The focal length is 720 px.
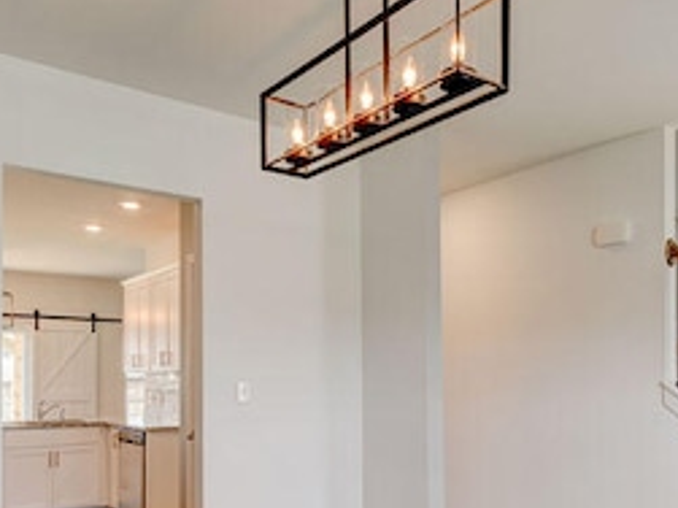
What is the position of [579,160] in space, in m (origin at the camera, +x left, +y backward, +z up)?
(-1.55, -4.68, 0.56)

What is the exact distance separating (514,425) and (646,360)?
3.57 ft

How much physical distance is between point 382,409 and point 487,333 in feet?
4.31

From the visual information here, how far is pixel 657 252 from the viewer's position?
164 inches

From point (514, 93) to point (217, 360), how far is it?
2.07 metres

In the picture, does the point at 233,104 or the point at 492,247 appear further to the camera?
the point at 492,247

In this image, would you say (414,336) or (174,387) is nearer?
(414,336)

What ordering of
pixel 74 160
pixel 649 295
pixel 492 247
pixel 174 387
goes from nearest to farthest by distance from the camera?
pixel 74 160 → pixel 649 295 → pixel 492 247 → pixel 174 387

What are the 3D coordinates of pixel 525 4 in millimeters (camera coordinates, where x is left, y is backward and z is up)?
(-732, -2947, 935)

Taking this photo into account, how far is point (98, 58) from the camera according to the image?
11.2 ft

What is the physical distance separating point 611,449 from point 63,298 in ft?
20.6

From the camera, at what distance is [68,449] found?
6392 millimetres

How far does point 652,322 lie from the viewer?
13.5 ft

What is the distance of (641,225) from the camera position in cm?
425

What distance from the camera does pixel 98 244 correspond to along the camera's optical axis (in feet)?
21.9

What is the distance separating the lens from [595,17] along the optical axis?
10.0 feet

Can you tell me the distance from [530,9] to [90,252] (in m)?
5.22

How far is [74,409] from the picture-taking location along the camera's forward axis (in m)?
8.04

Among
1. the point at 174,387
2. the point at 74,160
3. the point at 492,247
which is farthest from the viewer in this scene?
the point at 174,387

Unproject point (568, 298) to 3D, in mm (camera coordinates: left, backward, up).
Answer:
(-1501, -4602, -318)

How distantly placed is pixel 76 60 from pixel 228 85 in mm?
680

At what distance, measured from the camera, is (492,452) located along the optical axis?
4922mm

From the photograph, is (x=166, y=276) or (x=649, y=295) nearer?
(x=649, y=295)
